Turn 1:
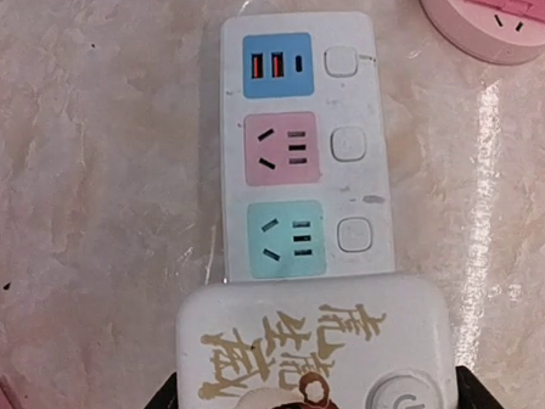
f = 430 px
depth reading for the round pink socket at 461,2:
202 mm
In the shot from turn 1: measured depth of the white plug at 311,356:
76 mm
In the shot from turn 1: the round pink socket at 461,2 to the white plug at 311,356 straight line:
211 mm
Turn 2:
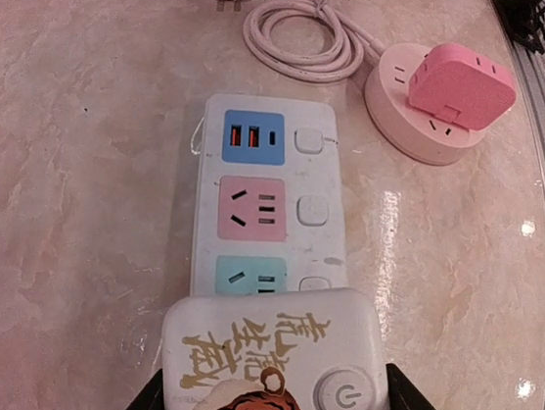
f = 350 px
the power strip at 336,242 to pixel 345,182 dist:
62 mm
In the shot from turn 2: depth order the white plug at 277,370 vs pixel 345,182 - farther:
pixel 345,182
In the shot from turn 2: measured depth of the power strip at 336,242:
173 mm
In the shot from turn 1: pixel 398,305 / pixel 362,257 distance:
112 mm
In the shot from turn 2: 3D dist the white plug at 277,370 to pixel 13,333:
179 mm
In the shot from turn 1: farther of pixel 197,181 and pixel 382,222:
pixel 197,181
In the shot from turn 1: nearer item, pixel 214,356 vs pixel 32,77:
pixel 214,356
